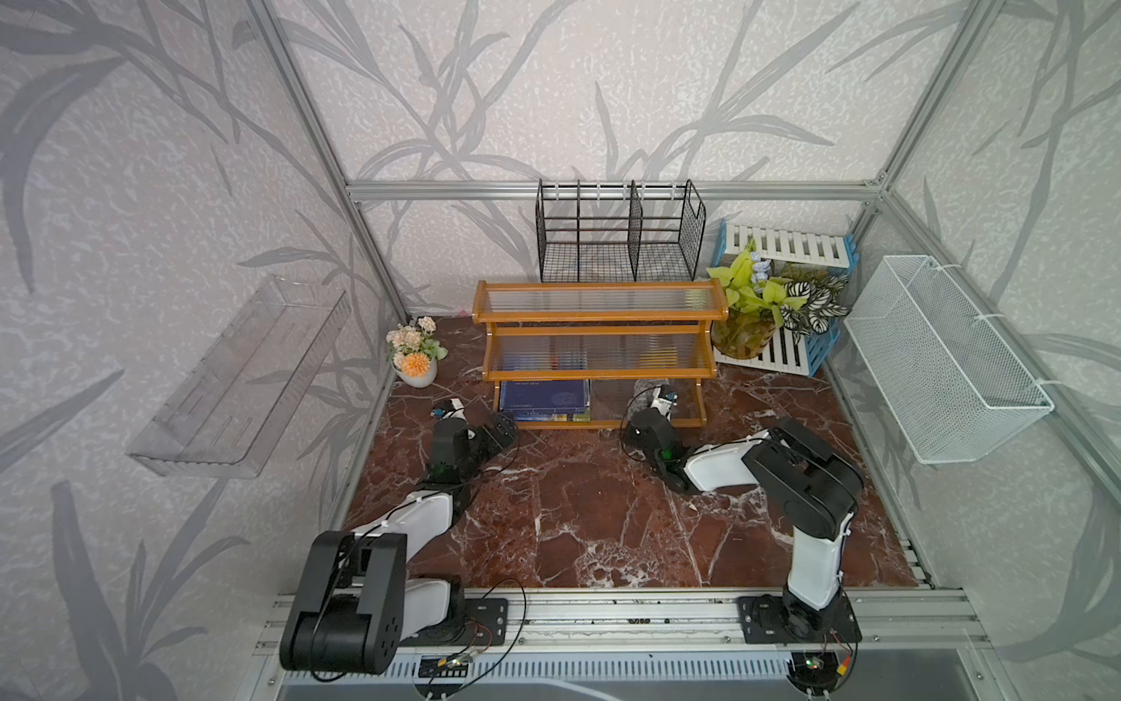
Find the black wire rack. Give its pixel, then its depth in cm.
(588, 231), 107.1 cm
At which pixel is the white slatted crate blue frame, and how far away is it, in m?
(786, 252), 0.987 m
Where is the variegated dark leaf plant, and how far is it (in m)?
(820, 289), 0.913 m
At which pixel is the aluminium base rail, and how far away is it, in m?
(922, 616), 0.771 m
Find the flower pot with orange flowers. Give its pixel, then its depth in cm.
(415, 356), 99.9 cm
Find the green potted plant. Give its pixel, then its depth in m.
(755, 305), 0.927 m
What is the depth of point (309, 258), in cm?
87.4
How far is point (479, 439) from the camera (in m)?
0.787
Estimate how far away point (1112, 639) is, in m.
0.565
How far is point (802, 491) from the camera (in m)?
0.504
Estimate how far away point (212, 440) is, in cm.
61.9
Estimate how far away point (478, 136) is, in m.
0.891
